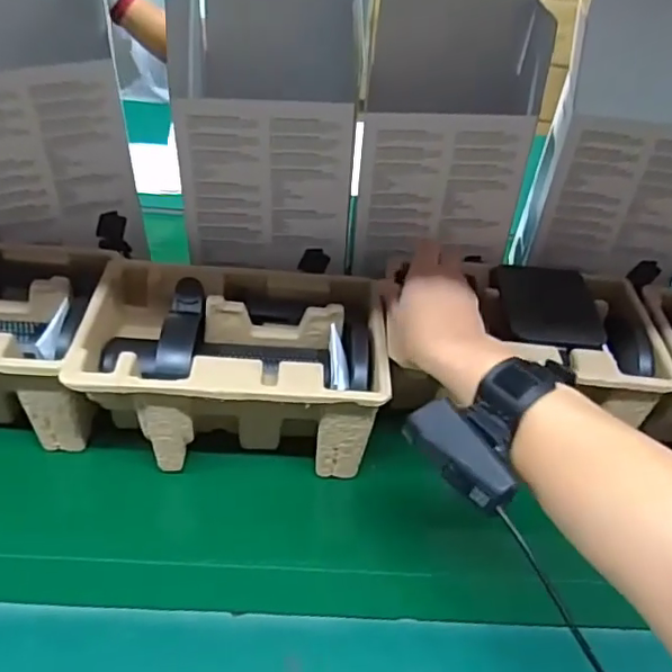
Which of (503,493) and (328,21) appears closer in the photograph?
(503,493)

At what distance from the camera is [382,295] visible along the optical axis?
52.5 centimetres

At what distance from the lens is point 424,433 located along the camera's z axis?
14.54 inches

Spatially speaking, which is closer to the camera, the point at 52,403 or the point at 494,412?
the point at 494,412

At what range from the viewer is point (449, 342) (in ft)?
1.35

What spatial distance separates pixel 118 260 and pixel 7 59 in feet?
0.80

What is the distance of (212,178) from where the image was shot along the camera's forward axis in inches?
21.55

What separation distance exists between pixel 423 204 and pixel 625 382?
0.23 meters

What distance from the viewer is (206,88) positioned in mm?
597

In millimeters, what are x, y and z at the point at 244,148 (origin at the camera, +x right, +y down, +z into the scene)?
(-77, -158, 534)

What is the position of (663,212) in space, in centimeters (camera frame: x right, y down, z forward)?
(31.3, -11.8, 59.7)

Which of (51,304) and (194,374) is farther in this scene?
(51,304)

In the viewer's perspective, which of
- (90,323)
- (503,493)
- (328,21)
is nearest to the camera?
(503,493)

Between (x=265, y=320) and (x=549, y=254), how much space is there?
302 millimetres

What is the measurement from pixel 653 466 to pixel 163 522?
0.43 m

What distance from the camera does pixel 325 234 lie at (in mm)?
587

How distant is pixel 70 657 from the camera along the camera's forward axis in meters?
0.41

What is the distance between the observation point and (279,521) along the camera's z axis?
1.873 ft

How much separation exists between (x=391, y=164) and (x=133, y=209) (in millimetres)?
257

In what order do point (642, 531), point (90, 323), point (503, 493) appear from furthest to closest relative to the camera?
point (90, 323) → point (503, 493) → point (642, 531)

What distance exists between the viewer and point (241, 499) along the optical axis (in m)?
0.57

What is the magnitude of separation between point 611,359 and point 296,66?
1.412 ft

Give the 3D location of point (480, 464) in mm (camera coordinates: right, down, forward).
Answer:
(80, 71, 352)
